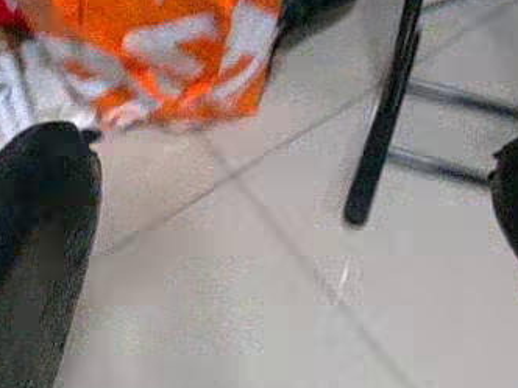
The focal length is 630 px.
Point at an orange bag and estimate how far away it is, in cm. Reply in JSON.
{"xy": [155, 7], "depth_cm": 77.5}
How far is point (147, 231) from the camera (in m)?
0.90
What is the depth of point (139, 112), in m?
0.94
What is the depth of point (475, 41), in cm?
109.0
